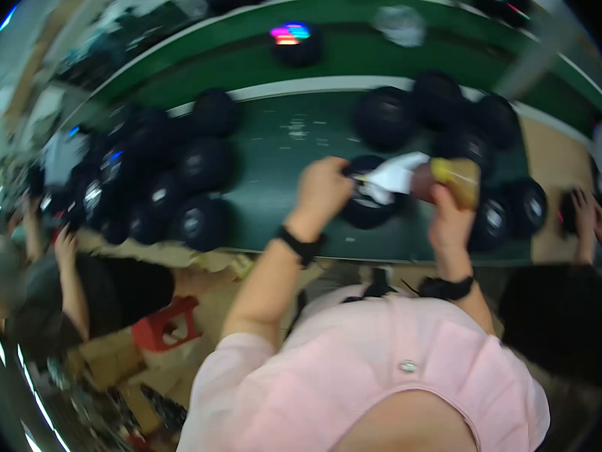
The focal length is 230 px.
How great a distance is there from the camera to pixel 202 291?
1.465 m

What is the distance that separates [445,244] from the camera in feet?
0.940

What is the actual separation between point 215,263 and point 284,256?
4.002 ft

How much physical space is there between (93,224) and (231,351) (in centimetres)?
81.3

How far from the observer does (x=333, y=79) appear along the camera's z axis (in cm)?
43.8

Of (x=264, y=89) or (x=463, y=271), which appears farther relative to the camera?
(x=264, y=89)

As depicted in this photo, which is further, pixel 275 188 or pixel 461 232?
pixel 275 188

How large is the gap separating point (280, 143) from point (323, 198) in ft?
0.826

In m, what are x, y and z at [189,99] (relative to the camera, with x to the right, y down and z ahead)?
(-0.294, -0.340, 0.498)

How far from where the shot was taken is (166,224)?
54.0cm

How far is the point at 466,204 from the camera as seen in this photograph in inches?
9.95

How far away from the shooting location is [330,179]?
34.2 centimetres

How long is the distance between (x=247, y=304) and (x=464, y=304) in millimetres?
331

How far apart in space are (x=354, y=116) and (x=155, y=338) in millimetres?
1527

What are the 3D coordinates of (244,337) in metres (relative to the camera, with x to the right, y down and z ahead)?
(-0.068, 0.135, 0.252)

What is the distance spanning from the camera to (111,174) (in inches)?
16.61

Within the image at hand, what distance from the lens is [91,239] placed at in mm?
632

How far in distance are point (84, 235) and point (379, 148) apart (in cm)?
111.0

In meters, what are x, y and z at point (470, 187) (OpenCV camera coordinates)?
(0.220, -0.051, 0.239)

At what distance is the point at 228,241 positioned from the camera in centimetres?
52.6
